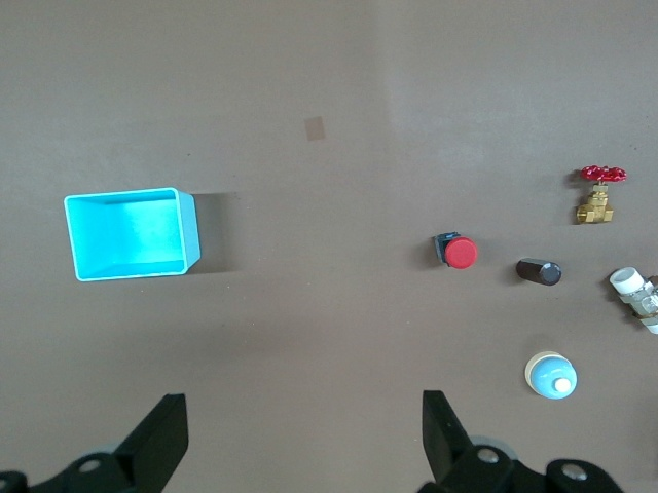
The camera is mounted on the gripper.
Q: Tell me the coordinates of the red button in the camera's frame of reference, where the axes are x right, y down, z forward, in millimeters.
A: (157, -2, 476)
